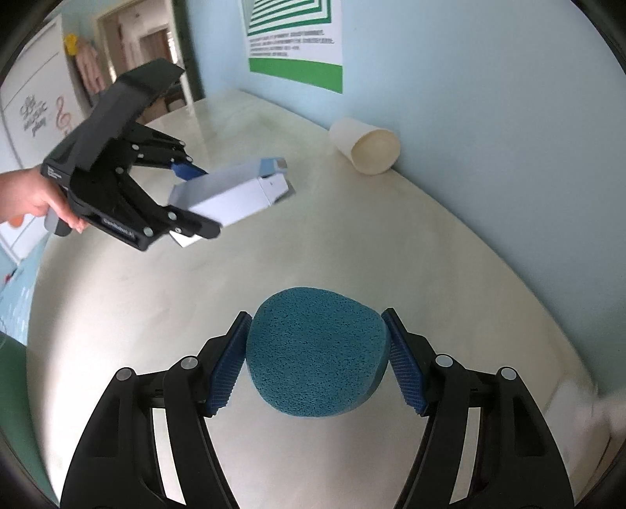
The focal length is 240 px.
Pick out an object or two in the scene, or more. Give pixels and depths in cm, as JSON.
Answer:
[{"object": "cream bench", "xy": [391, 243], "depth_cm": 25.6}, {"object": "round teal sponge", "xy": [317, 351], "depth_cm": 9.1}]

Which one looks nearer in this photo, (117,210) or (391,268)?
(117,210)

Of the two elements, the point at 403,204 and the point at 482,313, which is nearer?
the point at 482,313

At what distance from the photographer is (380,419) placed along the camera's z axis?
151mm

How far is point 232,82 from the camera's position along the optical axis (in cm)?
75.3

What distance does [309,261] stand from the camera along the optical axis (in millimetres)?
243

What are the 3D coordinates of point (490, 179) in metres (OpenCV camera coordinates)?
(0.192, -0.084, 0.203)

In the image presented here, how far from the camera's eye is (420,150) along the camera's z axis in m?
0.276

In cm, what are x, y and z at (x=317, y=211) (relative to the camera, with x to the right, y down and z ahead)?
(0.2, -5.5, 29.2)

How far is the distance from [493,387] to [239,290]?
0.220m

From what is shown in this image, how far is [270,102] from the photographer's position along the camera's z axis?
575 mm

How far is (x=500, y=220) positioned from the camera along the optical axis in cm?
21.2

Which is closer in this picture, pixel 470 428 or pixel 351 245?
pixel 470 428

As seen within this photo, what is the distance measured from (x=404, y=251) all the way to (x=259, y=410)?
0.211 metres

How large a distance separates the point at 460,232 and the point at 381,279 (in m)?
0.132

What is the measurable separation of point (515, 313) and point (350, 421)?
0.206 metres

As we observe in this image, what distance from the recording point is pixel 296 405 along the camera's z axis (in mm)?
79

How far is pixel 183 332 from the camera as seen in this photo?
0.201 meters
